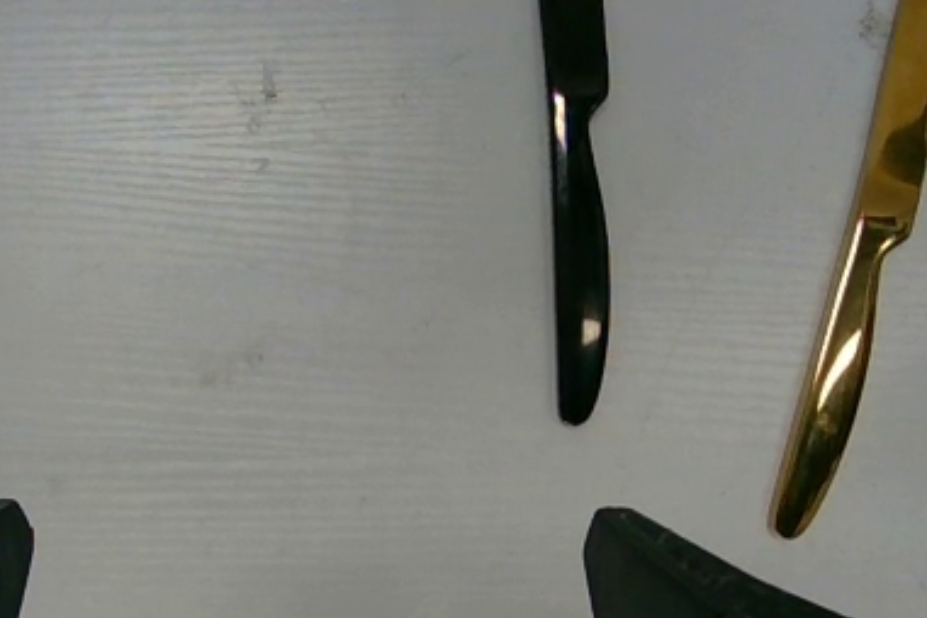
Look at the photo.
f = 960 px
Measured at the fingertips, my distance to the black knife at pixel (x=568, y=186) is 7.4 inches.
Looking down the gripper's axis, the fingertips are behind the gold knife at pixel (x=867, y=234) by 6.0 inches.
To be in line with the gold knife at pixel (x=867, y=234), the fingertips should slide 6.7 inches right.
